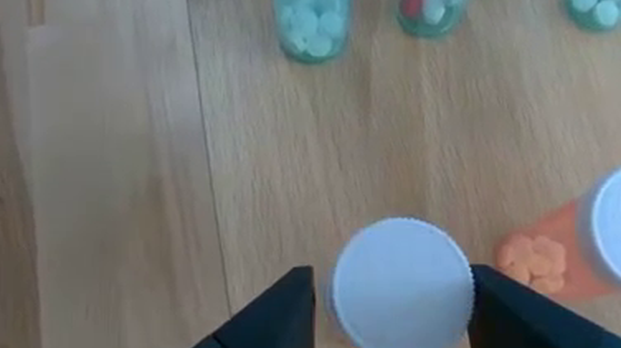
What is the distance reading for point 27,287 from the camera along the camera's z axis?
29.7cm

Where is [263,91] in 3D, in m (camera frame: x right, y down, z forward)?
(-0.015, -0.026, 0.173)

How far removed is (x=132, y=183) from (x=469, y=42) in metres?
0.21

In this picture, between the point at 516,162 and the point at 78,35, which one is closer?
the point at 516,162

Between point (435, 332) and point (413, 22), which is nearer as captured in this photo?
point (435, 332)

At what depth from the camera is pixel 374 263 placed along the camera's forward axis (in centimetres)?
9.8

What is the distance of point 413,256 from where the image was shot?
0.10 m

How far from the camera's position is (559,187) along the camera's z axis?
0.541 feet

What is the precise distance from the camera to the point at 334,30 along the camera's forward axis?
0.17 m

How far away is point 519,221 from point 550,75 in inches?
2.08

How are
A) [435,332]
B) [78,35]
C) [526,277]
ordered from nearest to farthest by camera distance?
[435,332] → [526,277] → [78,35]

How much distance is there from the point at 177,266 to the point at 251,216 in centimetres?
15.8

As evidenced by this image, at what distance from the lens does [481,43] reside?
17.9 centimetres

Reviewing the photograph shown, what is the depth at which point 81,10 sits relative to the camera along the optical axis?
0.35 meters

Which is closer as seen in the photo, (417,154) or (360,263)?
(360,263)

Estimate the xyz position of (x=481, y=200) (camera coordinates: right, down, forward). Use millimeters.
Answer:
(53, 8, 163)

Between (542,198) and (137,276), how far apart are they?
0.22 meters

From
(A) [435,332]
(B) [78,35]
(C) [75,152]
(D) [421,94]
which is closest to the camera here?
(A) [435,332]

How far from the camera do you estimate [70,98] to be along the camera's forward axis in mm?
330

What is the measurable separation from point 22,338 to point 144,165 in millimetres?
112

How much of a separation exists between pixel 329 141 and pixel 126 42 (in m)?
0.22

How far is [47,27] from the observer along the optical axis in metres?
0.34

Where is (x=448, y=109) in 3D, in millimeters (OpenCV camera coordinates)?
(45, -21, 172)
